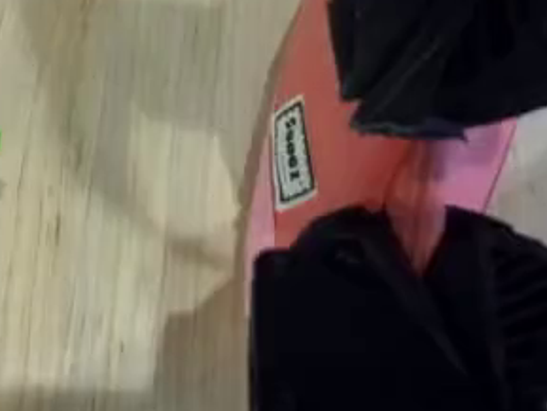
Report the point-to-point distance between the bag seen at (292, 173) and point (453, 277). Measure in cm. 6.1 cm.
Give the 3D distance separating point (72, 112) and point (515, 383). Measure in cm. 19.7 cm.
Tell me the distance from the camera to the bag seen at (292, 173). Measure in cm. 21.1 cm.
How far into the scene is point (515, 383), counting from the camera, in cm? 13.4 cm.
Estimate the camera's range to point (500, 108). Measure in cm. 13.7 cm.
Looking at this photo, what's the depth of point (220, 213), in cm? 27.0 cm.
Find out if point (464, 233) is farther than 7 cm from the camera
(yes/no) Yes.
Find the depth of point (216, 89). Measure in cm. 28.7 cm.
